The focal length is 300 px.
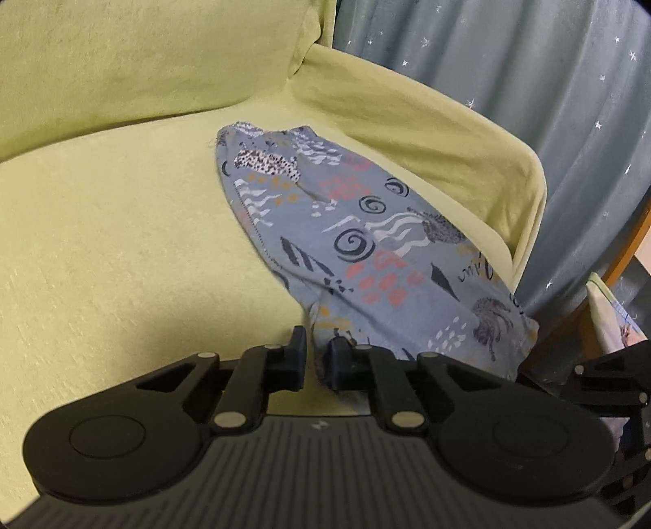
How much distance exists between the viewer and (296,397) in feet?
0.50

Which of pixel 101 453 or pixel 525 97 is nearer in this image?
pixel 101 453

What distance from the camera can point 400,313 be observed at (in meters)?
0.22

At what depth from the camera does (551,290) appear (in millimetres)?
642

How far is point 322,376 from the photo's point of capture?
0.16m

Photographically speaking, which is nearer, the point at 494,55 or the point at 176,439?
the point at 176,439

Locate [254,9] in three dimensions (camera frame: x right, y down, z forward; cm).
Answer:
(-11.2, -43.8, 37.9)

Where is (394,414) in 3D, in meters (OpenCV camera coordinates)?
(0.017, 0.035, 0.062)

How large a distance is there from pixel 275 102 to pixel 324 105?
0.11 meters

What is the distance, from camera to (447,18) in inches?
21.25

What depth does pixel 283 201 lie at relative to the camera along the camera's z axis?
26.4 centimetres

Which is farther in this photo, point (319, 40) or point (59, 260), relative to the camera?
point (319, 40)

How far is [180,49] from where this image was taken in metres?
0.32

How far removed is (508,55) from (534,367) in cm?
92.8

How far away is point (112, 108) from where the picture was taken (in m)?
0.29

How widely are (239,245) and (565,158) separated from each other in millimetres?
740

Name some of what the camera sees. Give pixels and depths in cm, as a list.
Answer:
- blue-grey patterned garment (366, 244): 25.0 cm
- green sofa seat (122, 252): 18.4 cm
- blue starred curtain (549, 102): 46.1 cm

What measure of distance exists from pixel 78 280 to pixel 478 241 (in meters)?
0.52
